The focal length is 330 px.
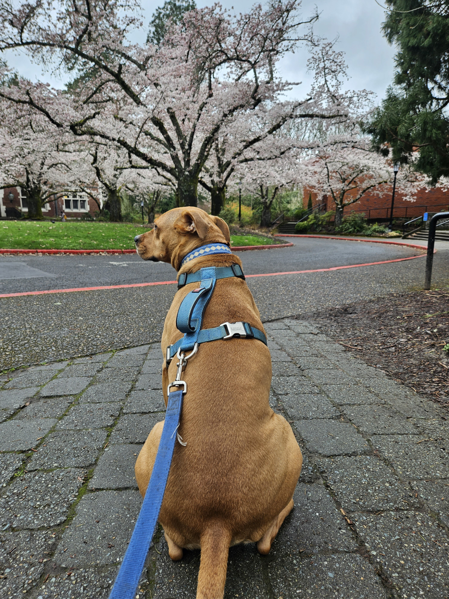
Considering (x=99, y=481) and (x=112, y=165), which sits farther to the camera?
(x=112, y=165)

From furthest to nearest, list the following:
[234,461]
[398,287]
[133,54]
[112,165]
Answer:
1. [112,165]
2. [133,54]
3. [398,287]
4. [234,461]

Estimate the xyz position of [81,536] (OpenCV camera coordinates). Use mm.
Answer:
(-655, 1088, 1529)

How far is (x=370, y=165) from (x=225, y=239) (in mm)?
29245

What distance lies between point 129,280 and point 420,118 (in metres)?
7.36

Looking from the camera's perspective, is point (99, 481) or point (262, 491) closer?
point (262, 491)

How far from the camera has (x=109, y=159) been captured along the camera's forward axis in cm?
2834

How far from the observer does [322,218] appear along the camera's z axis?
31.9 m

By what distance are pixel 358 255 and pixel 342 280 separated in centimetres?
642

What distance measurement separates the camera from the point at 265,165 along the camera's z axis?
84.3 ft

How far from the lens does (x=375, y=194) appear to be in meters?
32.6

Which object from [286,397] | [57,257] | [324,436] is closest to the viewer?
[324,436]

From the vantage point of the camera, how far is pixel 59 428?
234 cm

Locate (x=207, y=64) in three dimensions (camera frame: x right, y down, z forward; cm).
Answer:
(-77, -1074, 1520)

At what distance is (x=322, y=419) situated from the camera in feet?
8.16

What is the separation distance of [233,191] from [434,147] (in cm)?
3328

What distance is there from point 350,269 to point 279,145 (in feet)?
45.1

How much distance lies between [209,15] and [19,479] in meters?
17.8

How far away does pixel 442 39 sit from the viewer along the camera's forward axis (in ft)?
24.6

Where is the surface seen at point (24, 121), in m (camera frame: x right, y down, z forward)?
(-10.78, -9.60, 17.95)

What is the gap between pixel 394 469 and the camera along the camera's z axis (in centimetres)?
196

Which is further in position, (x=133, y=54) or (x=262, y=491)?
(x=133, y=54)

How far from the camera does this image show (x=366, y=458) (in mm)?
2059
